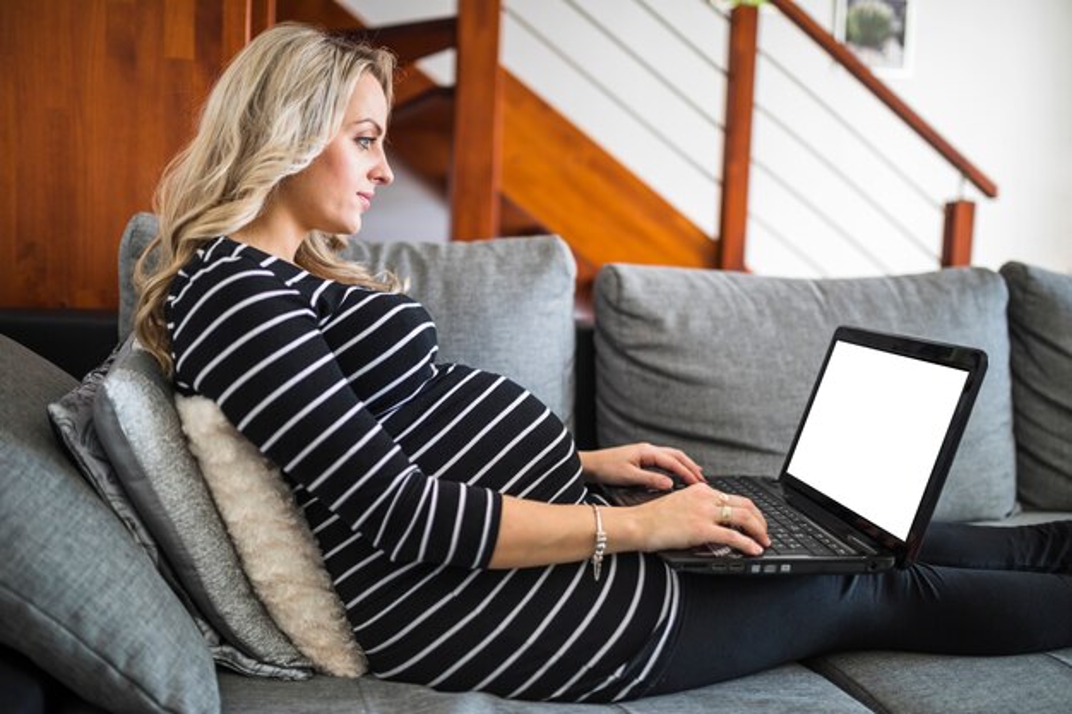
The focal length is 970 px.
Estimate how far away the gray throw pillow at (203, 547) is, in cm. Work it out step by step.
Endpoints: (111, 353), (301, 679)
Actual size ≈ 37.7 cm
Apparent size = √((301 − 111)² + (679 − 353)²) = 377 px
Depth = focal length × actual size / apparent size = 970 × 37.7 / 377 = 97.0 cm
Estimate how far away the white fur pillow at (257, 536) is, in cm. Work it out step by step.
Endpoints: (208, 400), (331, 675)
Actual size ≈ 31.6 cm
Apparent size = √((331 − 208)² + (675 − 400)²) = 301 px
Depth = focal length × actual size / apparent size = 970 × 31.6 / 301 = 101.8 cm
